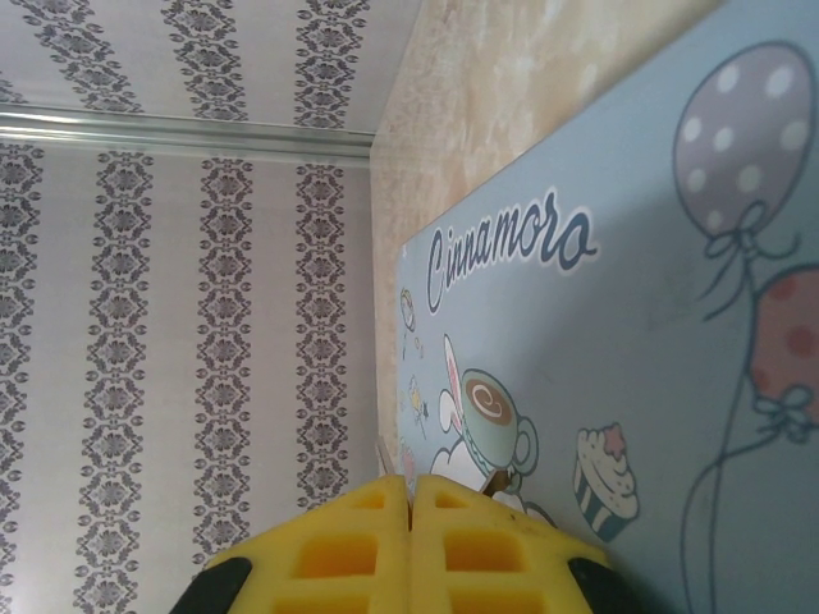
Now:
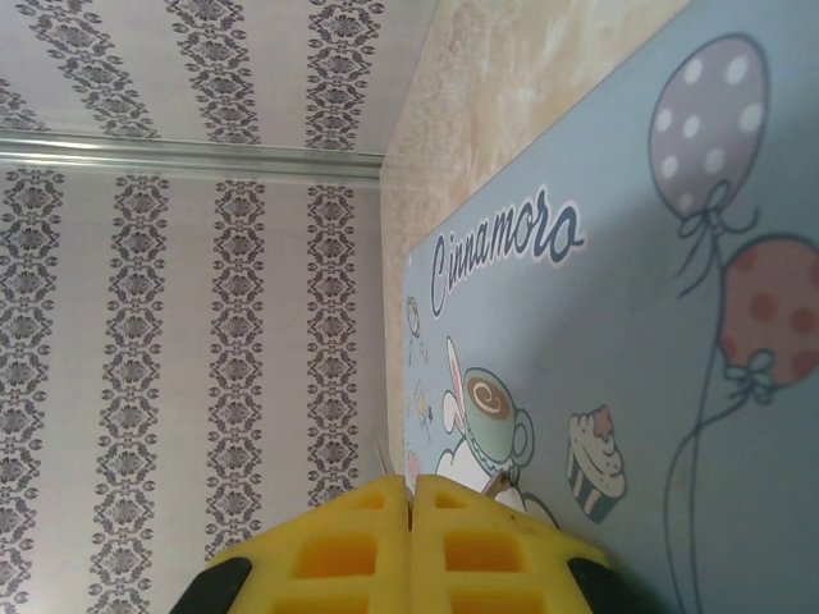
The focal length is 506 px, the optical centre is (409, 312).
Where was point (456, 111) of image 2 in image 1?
[450, 85]
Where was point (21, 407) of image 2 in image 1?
[2, 388]
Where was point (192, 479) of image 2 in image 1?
[179, 461]
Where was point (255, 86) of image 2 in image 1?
[242, 59]
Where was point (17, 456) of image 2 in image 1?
[0, 437]
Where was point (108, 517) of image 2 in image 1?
[94, 499]
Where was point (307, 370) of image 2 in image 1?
[296, 351]
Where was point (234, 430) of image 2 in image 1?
[222, 412]
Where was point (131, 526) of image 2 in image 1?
[117, 508]
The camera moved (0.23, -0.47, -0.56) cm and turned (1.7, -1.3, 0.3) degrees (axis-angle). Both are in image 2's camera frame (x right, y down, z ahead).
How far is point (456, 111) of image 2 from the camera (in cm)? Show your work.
Same point in image 1: (450, 85)
Lens distortion: small
Without the rotation = (450, 85) rotated by (-1.7, 1.3, -0.3) degrees = (460, 102)
Disparity in y = 102 - 111 = -9 px, too small to triangulate
Estimated depth: about 37.6 cm
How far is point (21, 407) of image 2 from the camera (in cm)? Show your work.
Same point in image 1: (2, 388)
Lens distortion: small
Without the rotation = (2, 388) rotated by (-1.7, 1.3, -0.3) degrees = (19, 404)
Disparity in y = 404 - 407 = -3 px, too small to triangulate
Estimated depth: about 63.5 cm
